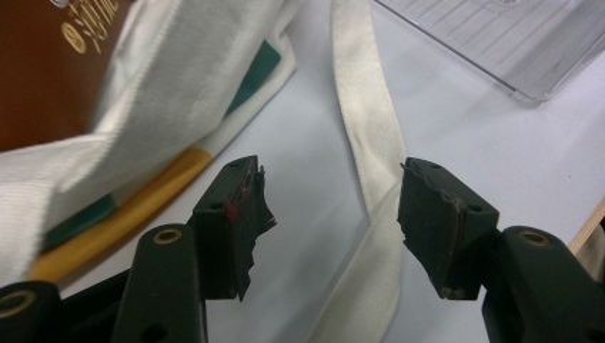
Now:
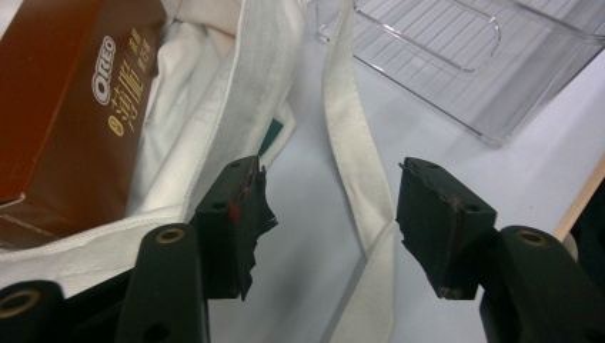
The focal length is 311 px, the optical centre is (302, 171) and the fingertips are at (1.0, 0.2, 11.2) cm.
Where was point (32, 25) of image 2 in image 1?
out of view
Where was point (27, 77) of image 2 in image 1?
out of view
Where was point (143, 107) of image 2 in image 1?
[116, 31]
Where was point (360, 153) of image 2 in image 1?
[370, 99]
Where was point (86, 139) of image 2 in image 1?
[28, 39]
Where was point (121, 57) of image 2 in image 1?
out of view
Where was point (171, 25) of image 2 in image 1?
out of view
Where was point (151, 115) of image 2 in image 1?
[127, 43]
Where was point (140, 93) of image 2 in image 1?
[113, 13]
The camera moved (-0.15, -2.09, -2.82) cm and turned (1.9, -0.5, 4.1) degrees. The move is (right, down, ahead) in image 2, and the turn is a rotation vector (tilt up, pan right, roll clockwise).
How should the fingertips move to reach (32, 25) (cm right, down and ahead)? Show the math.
Match in image 1: out of view, so can't triangulate
Depth by eye ≈ 15.4 cm
Right of the camera = (x - centre x) * depth / focal length = (32 - 302) * 15.4 / 311 = -13.4 cm
Down from the camera = (y - centre y) * depth / focal length = (25 - 171) * 15.4 / 311 = -7.2 cm
From the fingertips = (right, down, depth) - fingertips = (-13.4, -7.2, 15.4) - (1.0, 0.2, 11.2) = (-14.4, -7.4, 4.2) cm
Between the fingers? no
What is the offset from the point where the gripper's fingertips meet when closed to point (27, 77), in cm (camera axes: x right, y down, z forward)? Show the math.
Match in image 1: out of view, so can't triangulate
Depth by eye ≈ 13.5 cm
Right of the camera ≈ -12.1 cm
Down from the camera ≈ -4.1 cm
From the fingertips = (right, down, depth) - fingertips = (-12.1, -4.1, 13.5) - (1.0, 0.2, 11.2) = (-13.1, -4.3, 2.3) cm
Between the fingers? no
